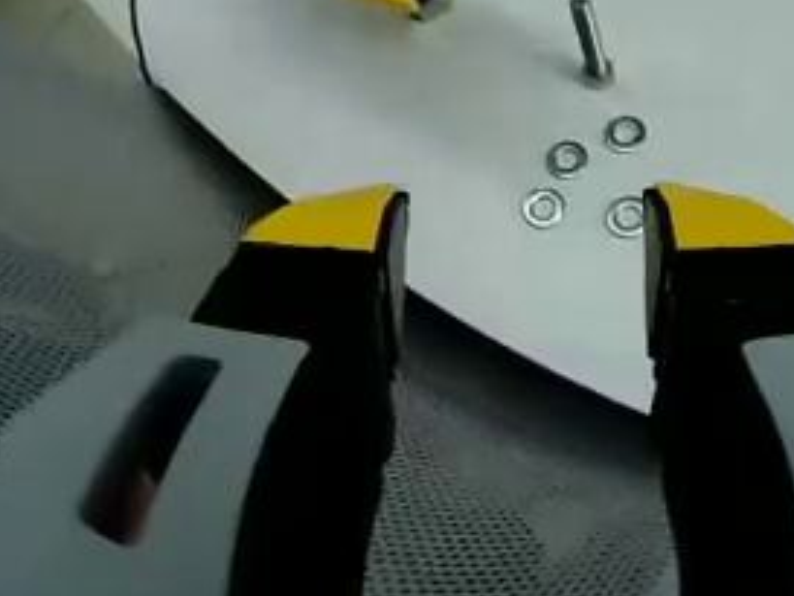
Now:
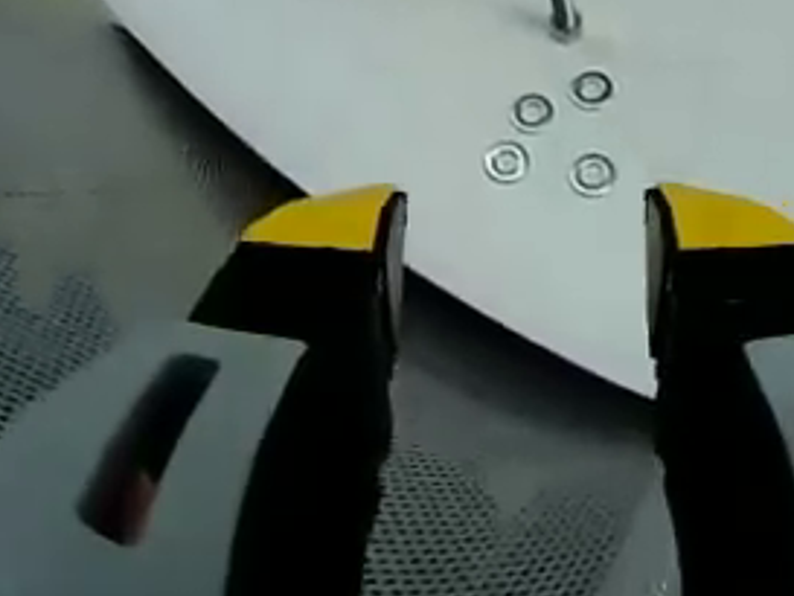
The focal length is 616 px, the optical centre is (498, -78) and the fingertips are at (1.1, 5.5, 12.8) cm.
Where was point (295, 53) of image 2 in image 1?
[332, 110]
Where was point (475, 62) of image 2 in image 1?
[508, 112]
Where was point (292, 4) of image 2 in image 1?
[328, 62]
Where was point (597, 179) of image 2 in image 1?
[633, 221]
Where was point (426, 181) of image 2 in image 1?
[464, 229]
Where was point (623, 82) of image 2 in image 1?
[656, 125]
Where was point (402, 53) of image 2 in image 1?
[437, 106]
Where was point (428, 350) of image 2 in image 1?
[476, 395]
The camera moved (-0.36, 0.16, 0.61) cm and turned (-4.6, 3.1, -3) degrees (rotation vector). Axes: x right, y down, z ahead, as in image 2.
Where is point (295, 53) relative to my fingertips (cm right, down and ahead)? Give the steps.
Same point in image 1: (332, 110)
Lens distortion: small
Without the rotation = (332, 110) rotated by (4.6, -3.1, 3) degrees = (291, 50)
Shift in x = 291 - 295 = -4 px, too small to triangulate
Depth: about 32.4 cm
Right of the camera: about -11.3 cm
Down from the camera: about 7.3 cm
From the fingertips = (right, down, depth) - fingertips = (-11.3, 7.3, 32.4) - (1.1, 5.5, 12.8) = (-12.4, 1.8, 19.6) cm
If I closed now, would that point be between the fingertips? no
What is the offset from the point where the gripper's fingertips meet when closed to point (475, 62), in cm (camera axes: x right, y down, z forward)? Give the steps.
Same point in image 1: (508, 112)
Lens distortion: small
Without the rotation = (508, 112) rotated by (4.6, -3.1, 3) degrees = (466, 59)
Shift in x = 466 - 475 = -9 px, too small to triangulate
Depth: about 30.0 cm
Right of the camera = (x - centre x) * depth / focal length = (475 - 498) * 30.0 / 616 = -1.1 cm
Down from the camera = (y - centre y) * depth / focal length = (62 - (-78)) * 30.0 / 616 = 6.8 cm
From the fingertips = (right, down, depth) - fingertips = (-1.1, 6.8, 30.0) - (1.1, 5.5, 12.8) = (-2.2, 1.3, 17.2) cm
If I closed now, would that point be between the fingertips? no
